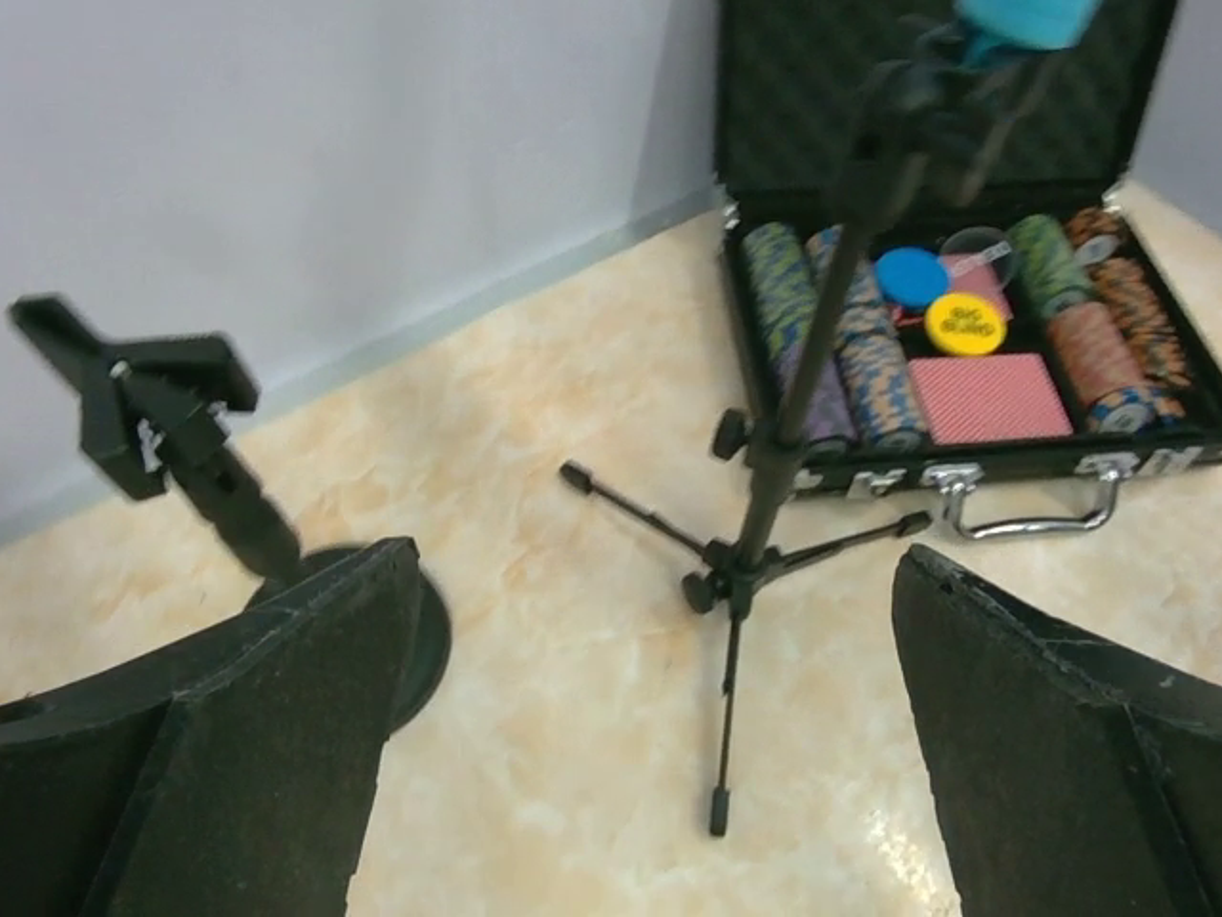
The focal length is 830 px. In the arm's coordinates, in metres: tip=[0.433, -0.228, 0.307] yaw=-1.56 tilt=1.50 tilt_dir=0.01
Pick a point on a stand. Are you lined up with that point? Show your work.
Stand: at (159, 386)
Where the gripper would land if it went straight down: (636, 864)
Error right in the picture ≈ -0.144 m
Error up in the picture ≈ 0.088 m
Picture right, in the arm's axes = (cos(yaw), sin(yaw)) = (cos(-1.56), sin(-1.56)) = (0.011, -1.000)
Picture up, in the arm's axes = (-sin(yaw), cos(yaw)) = (1.000, 0.011)
Move = error right * picture right + error up * picture up = -0.144 * (0.011, -1.000) + 0.088 * (1.000, 0.011) = (0.086, 0.145) m
Goal = tip + move = (0.433, -0.228) + (0.086, 0.145) = (0.519, -0.083) m
Length of the move = sqrt(0.086^2 + 0.145^2) = 0.169 m
Lined up (within 0.02 m)? 0.169 >= 0.02, so no
